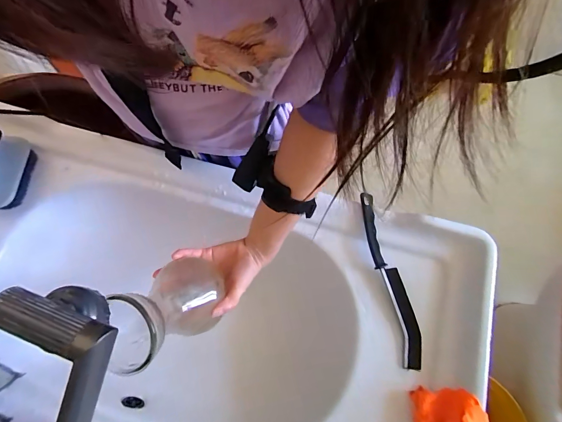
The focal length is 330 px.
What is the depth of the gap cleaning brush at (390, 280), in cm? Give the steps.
Opposite edges: (366, 193), (418, 370)
Actual span across the line of sight ≈ 24.3 cm
Span in the image = sqrt((418 - 366)^2 + (370 - 193)^2) = 184 px
Depth = focal length * actual span / span in the image = 330 * 24.3 / 184 = 43.6 cm
